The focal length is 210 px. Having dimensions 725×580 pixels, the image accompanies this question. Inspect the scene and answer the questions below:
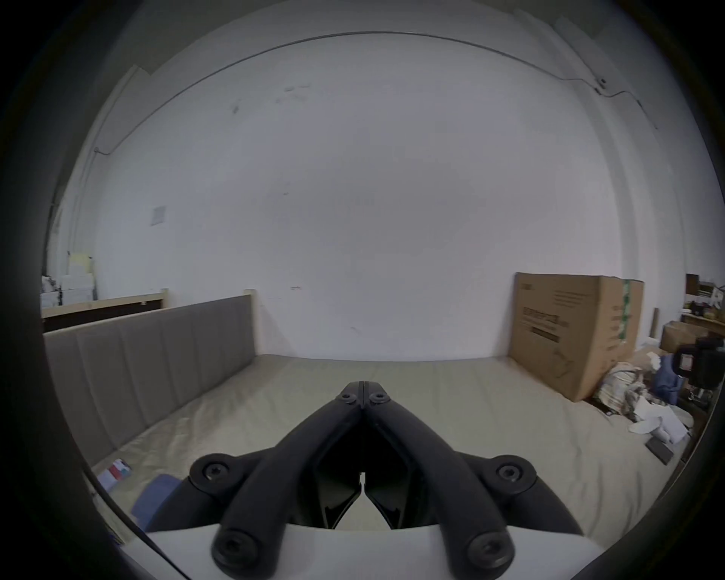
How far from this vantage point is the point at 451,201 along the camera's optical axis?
1035 mm

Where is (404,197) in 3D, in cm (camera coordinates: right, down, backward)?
(22.1, -49.7, -105.7)

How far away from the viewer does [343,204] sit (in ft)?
3.58

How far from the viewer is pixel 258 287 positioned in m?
1.16

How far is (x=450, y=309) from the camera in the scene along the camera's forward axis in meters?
1.09

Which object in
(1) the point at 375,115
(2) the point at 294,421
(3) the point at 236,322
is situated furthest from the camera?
(1) the point at 375,115

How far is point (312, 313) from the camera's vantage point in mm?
1149

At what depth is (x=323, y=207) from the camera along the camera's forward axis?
1.10 metres

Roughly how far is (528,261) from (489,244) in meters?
0.29

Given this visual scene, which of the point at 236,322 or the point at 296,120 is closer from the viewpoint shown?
the point at 236,322

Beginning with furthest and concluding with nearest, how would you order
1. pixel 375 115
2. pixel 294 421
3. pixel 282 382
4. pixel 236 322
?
1. pixel 375 115
2. pixel 236 322
3. pixel 282 382
4. pixel 294 421

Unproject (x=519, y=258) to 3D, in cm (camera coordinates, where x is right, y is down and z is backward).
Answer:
(91.2, -18.8, -102.4)

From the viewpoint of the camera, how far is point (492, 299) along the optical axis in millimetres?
1066

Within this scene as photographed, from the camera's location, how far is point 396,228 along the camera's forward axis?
1078mm

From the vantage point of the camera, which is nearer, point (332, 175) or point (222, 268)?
point (332, 175)

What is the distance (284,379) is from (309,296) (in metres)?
0.46

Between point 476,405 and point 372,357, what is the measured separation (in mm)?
620

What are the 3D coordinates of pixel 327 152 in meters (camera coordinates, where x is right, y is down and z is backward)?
(-0.207, -0.807, -1.072)

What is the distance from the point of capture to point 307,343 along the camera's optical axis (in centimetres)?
116.2

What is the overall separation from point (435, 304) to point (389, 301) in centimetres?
24.6

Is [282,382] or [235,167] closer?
[282,382]

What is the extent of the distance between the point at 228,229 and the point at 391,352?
4.098 ft

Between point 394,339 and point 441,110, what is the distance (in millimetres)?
1445
